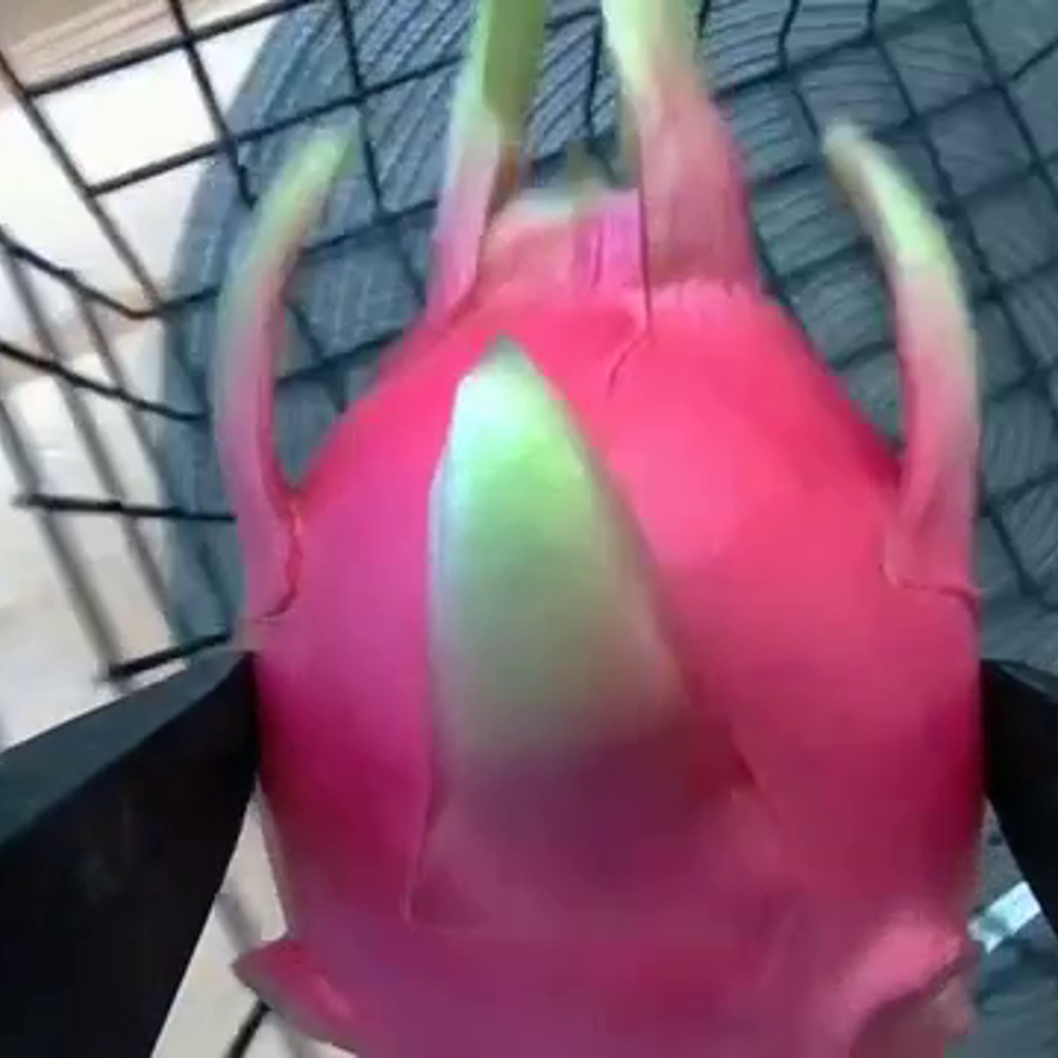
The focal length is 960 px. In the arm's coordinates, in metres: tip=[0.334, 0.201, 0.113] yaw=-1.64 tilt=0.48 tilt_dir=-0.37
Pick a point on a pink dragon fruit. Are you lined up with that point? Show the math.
Pink dragon fruit: pixel (603, 559)
Spot straight below the gripper: (638, 703)
Error right in the image: about -0.011 m
Error up in the image: about 0.013 m
Image right, in the arm's axes = (cos(yaw), sin(yaw)) = (cos(-1.64), sin(-1.64)) = (-0.069, -0.998)
Image up, in the arm's axes = (-sin(yaw), cos(yaw)) = (0.998, -0.069)
Move = error right * image right + error up * image up = -0.011 * (-0.069, -0.998) + 0.013 * (0.998, -0.069) = (0.014, 0.010) m
Target = tip + move = (0.334, 0.201) + (0.014, 0.010) = (0.348, 0.211) m
Distance to move = sqrt(0.014^2 + 0.010^2) = 0.017 m
Lined up (within 0.02 m)? 0.017 < 0.02, so yes
